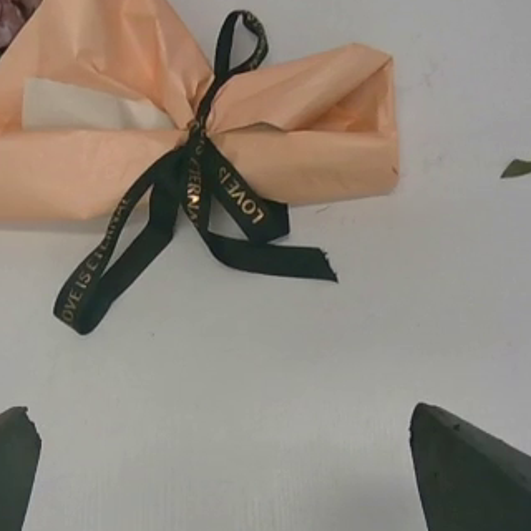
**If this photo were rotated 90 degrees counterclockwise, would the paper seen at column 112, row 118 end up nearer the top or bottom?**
Bottom.

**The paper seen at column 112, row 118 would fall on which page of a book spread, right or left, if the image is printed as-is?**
Left.

